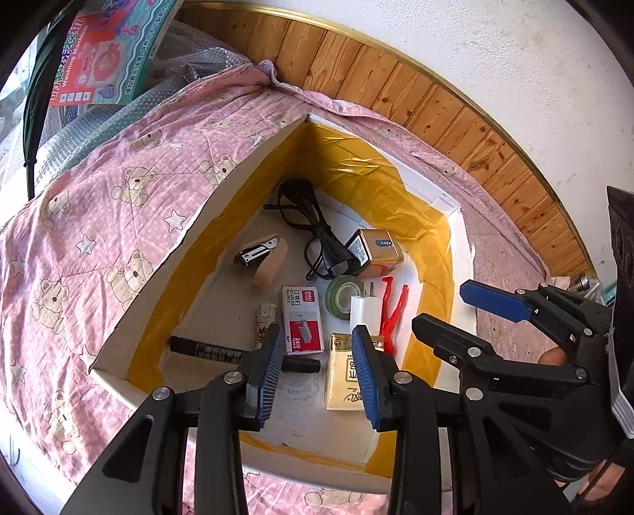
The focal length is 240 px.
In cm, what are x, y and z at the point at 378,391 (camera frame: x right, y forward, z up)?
(2.0, 7.1, -4.0)

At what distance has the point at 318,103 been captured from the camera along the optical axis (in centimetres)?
46.6

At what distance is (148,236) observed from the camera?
223mm

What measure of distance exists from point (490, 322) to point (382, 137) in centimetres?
46.5

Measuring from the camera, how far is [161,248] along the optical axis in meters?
0.225

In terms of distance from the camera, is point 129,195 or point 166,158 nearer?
point 129,195

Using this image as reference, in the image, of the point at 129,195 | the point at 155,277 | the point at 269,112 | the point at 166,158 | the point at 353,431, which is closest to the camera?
the point at 155,277

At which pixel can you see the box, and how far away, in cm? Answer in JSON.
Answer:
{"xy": [146, 314], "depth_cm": 11.5}

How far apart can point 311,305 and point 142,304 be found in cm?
16.3

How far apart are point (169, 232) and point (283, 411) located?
8.75 inches

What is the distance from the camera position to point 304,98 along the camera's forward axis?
0.473 meters

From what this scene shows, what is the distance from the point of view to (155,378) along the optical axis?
14.4 centimetres

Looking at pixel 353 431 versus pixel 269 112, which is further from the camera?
pixel 269 112

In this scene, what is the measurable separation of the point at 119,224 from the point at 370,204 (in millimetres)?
320

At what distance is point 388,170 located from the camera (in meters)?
0.262

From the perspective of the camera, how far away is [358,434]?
0.203 meters

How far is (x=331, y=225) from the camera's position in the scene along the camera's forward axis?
1.045ft

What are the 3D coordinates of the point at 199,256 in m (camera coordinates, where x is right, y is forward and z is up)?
(-0.089, 0.169, 0.010)
